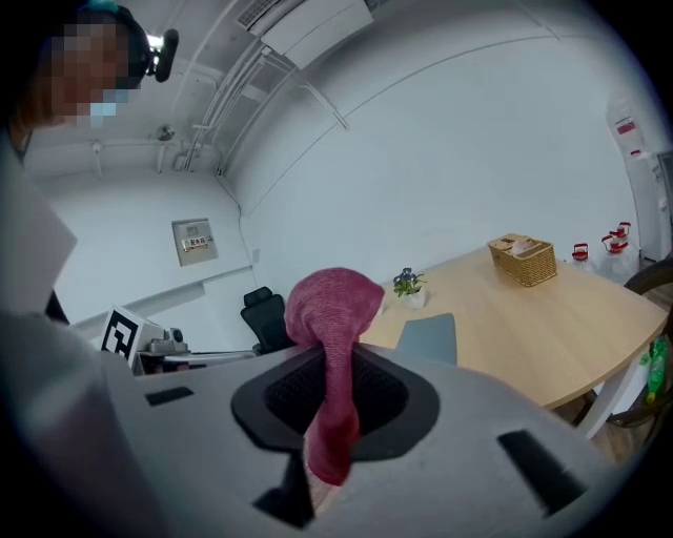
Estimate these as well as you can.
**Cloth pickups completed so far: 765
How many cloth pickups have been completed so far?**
765 pickups

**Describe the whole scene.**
A gripper holds a bunched-up dark pink cloth in front of a light wooden table in a white-walled room. On the table are a wicker basket, a small potted plant and a flat blue-grey item. A black office chair stands in the background, and part of a person with a blurred face is visible at the upper left.

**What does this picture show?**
A wide-angle view from a gripper holding a dark pink cloth, with a light wooden table and a white-walled room behind it.

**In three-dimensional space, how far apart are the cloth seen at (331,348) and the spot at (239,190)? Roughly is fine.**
108 inches

